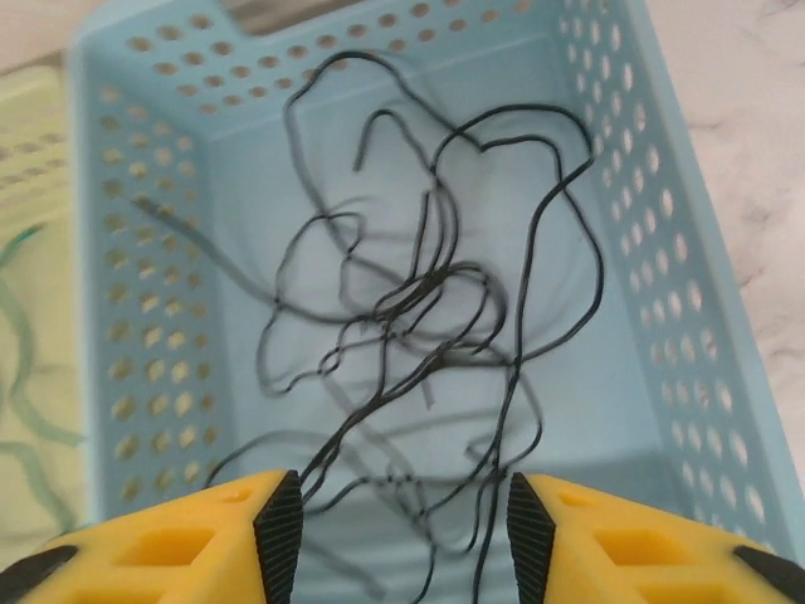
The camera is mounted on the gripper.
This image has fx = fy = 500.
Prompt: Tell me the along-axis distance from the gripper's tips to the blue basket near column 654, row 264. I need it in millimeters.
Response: 91

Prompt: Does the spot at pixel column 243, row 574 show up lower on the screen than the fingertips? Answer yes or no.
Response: Yes

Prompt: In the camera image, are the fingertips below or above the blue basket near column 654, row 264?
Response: Below

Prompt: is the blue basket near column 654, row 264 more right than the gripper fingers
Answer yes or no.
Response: Yes

